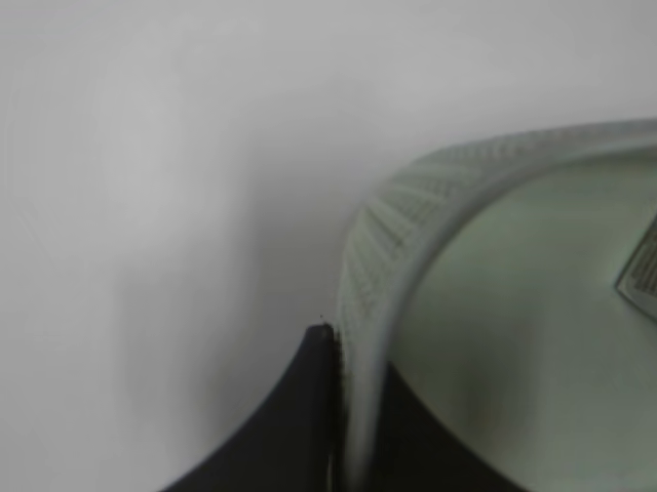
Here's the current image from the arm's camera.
What's the camera's distance to the point at (443, 391)? Use cm.
19
What's the camera's distance to the point at (305, 89)? Use cm.
21
What's the camera's distance to the point at (570, 38)? Use cm.
23
What's the camera's distance to the point at (653, 212)? Use cm.
20
What's the camera's distance to the point at (425, 167)? Use cm.
22
What's the camera's distance to the point at (311, 106)? Use cm.
21
what is distance of the point at (565, 213) to the camera
Use cm.
20
